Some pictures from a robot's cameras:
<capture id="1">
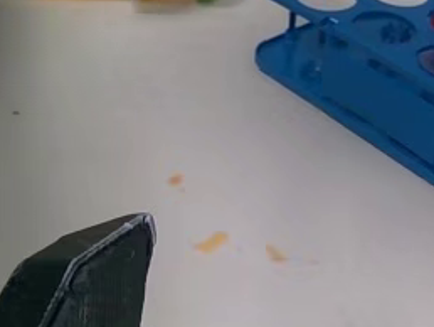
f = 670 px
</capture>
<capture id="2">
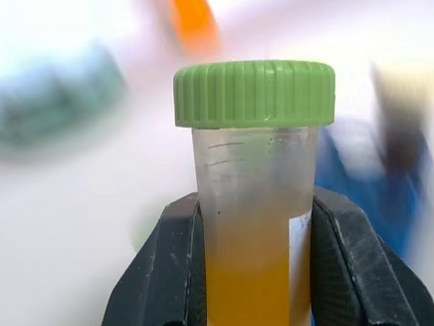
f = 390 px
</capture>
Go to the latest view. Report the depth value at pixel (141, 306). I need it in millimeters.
61
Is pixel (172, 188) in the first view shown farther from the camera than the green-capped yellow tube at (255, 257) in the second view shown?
yep
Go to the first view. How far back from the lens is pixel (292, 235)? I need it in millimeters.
247
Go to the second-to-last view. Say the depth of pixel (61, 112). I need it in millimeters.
301
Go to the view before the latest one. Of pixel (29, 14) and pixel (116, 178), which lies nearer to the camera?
pixel (116, 178)
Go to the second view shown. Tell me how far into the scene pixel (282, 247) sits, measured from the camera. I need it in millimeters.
80
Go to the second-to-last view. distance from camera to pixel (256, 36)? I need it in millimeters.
353
